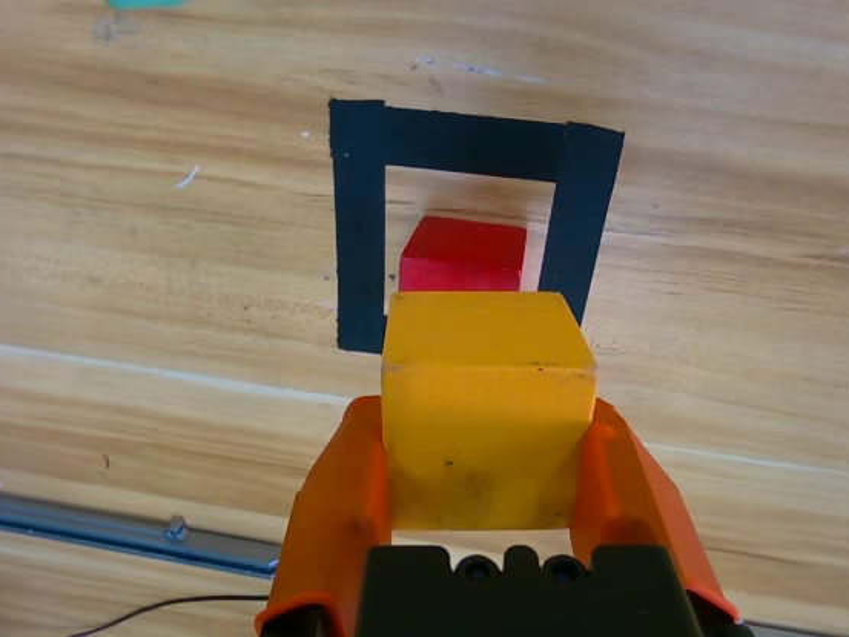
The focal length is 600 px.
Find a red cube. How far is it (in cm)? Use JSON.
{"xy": [462, 255], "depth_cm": 20.0}
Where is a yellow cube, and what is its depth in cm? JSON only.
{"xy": [487, 407], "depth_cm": 12.3}
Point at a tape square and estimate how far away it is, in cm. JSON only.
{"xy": [358, 231], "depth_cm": 23.5}
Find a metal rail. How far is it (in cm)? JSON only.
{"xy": [100, 530], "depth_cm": 35.1}
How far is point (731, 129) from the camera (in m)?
0.20
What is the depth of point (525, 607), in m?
0.07
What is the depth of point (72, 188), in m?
0.24
